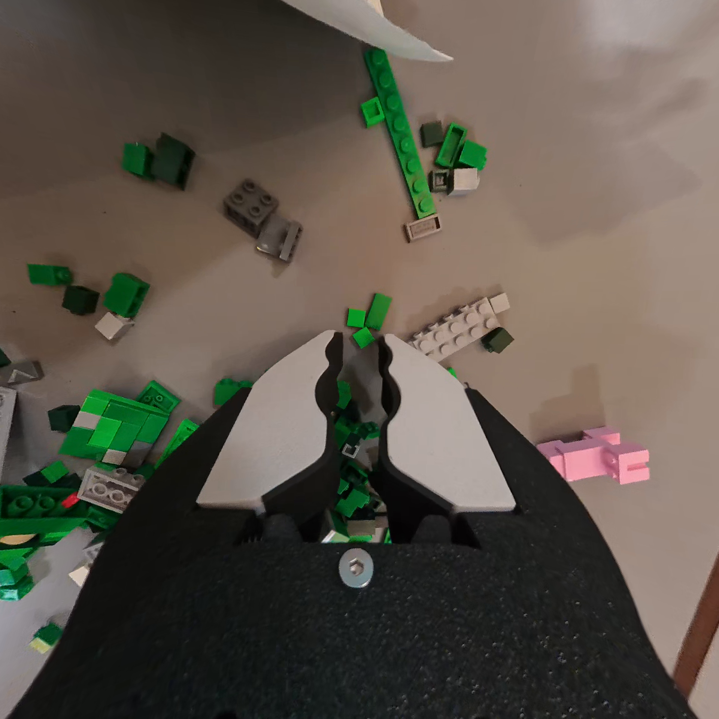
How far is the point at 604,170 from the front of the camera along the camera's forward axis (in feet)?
0.436

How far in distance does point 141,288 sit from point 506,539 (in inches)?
6.29

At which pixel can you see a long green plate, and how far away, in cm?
[400, 132], 12.4 cm

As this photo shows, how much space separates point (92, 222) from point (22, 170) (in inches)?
1.21

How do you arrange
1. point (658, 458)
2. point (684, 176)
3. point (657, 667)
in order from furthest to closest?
point (658, 458), point (684, 176), point (657, 667)

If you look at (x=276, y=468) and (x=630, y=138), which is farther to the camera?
(x=630, y=138)

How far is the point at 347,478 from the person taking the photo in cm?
15.4

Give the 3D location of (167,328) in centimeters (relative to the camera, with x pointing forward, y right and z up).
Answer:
(14.1, -9.0, 1.4)

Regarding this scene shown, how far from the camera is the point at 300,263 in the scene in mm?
137

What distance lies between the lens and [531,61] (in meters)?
0.123

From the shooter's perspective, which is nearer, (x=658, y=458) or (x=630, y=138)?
(x=630, y=138)

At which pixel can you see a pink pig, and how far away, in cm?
(595, 459), 14.8 cm

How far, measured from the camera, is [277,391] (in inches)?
3.62

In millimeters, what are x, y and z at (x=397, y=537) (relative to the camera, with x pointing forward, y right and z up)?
(165, 21, -97)

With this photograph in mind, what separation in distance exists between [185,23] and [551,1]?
0.142 m

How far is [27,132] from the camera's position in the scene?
0.396 feet

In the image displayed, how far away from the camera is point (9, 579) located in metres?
0.157

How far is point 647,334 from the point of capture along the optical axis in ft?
0.495

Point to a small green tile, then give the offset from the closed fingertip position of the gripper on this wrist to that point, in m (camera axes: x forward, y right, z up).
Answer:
[364,337], offset (-0.001, 0.002, 0.001)

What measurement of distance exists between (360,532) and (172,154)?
19.2cm
